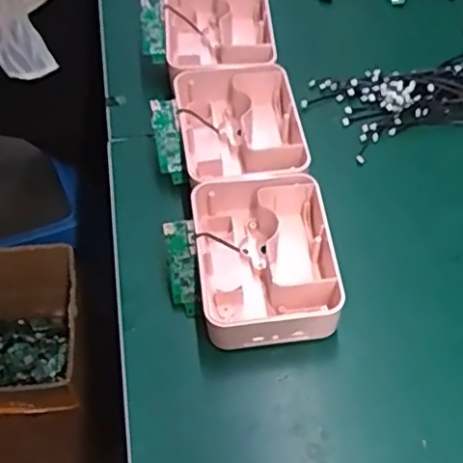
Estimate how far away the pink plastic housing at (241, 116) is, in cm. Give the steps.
Opposite edges: (180, 129), (299, 114)
Actual size: about 10.5 cm
Size in the image = sqrt((299 - 180)^2 + (129 - 114)^2) = 120 px
Focal length: about 620 px
Distance = focal length * actual size / size in the image = 620 * 10.5 / 120 = 54.2 cm
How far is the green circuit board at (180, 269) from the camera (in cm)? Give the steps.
Opposite edges: (179, 221), (188, 318)
Actual size: about 7.3 cm
Size in the image = sqrt((188 - 179)^2 + (318 - 221)^2) = 97 px
Distance = focal length * actual size / size in the image = 620 * 7.3 / 97 = 46.7 cm
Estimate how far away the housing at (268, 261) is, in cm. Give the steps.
Opposite edges: (255, 177), (275, 345)
Actual size: about 12.9 cm
Size in the image = sqrt((275 - 255)^2 + (345 - 177)^2) = 169 px
Distance = focal length * actual size / size in the image = 620 * 12.9 / 169 = 47.3 cm
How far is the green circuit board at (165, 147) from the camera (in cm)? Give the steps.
Opposite edges: (161, 100), (174, 184)
Actual size: about 7.2 cm
Size in the image = sqrt((174 - 161)^2 + (184 - 100)^2) = 85 px
Distance = focal length * actual size / size in the image = 620 * 7.2 / 85 = 52.5 cm
